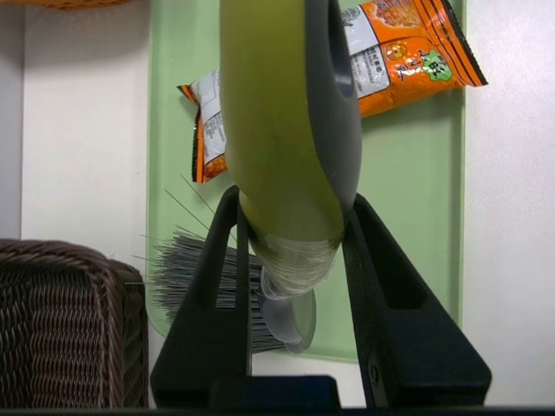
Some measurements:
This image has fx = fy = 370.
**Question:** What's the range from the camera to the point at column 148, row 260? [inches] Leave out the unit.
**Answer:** 13.7

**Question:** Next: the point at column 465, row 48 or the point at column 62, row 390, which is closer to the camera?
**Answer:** point at column 465, row 48

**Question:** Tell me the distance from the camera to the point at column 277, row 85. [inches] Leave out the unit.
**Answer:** 2.4

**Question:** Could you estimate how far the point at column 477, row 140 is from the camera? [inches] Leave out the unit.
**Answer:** 11.4

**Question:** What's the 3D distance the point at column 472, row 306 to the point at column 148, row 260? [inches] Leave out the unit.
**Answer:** 11.0

